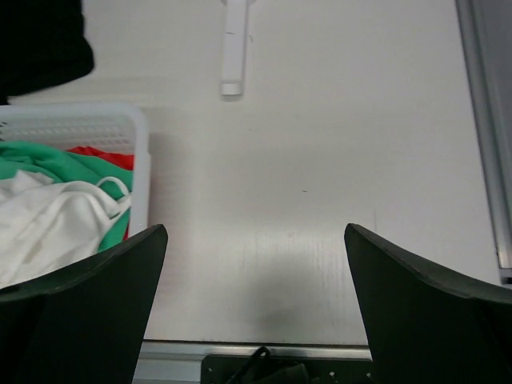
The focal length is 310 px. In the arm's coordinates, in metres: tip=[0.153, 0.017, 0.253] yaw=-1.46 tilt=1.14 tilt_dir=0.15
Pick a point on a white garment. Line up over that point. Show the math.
White garment: at (54, 224)
Spot straight below the gripper: (274, 259)
Offset right in the picture: about -0.204 m
Offset up in the picture: about 0.029 m
Picture right, in the arm's axes = (cos(yaw), sin(yaw)) = (cos(-1.46), sin(-1.46)) = (0.111, -0.994)
Picture up, in the arm's axes = (-sin(yaw), cos(yaw)) = (0.994, 0.111)
Move = offset right * picture right + offset up * picture up = -0.204 * (0.111, -0.994) + 0.029 * (0.994, 0.111) = (0.006, 0.206) m
Goal = tip + move = (0.153, 0.017) + (0.006, 0.206) = (0.159, 0.223) m
Distance to move = sqrt(0.006^2 + 0.206^2) = 0.206 m
Lined up to begin with (within 0.02 m)? 0.206 >= 0.02, so no
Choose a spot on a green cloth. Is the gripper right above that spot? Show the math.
Green cloth: at (61, 166)
Spot straight below the gripper: (274, 259)
Offset right in the picture: about -0.220 m
Offset up in the picture: about 0.094 m
Picture right, in the arm's axes = (cos(yaw), sin(yaw)) = (cos(-1.46), sin(-1.46)) = (0.111, -0.994)
Picture up, in the arm's axes = (-sin(yaw), cos(yaw)) = (0.994, 0.111)
Move = offset right * picture right + offset up * picture up = -0.220 * (0.111, -0.994) + 0.094 * (0.994, 0.111) = (0.069, 0.229) m
Goal = tip + move = (0.153, 0.017) + (0.069, 0.229) = (0.222, 0.246) m
Distance to move = sqrt(0.069^2 + 0.229^2) = 0.239 m
Lined up (within 0.02 m)? 0.239 >= 0.02, so no
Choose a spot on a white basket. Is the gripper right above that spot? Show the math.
White basket: at (110, 127)
Spot straight below the gripper: (274, 259)
Offset right in the picture: about -0.185 m
Offset up in the picture: about 0.148 m
Picture right, in the arm's axes = (cos(yaw), sin(yaw)) = (cos(-1.46), sin(-1.46)) = (0.111, -0.994)
Picture up, in the arm's axes = (-sin(yaw), cos(yaw)) = (0.994, 0.111)
Move = offset right * picture right + offset up * picture up = -0.185 * (0.111, -0.994) + 0.148 * (0.994, 0.111) = (0.127, 0.200) m
Goal = tip + move = (0.153, 0.017) + (0.127, 0.200) = (0.280, 0.217) m
Distance to move = sqrt(0.127^2 + 0.200^2) = 0.237 m
Lined up (within 0.02 m)? 0.237 >= 0.02, so no
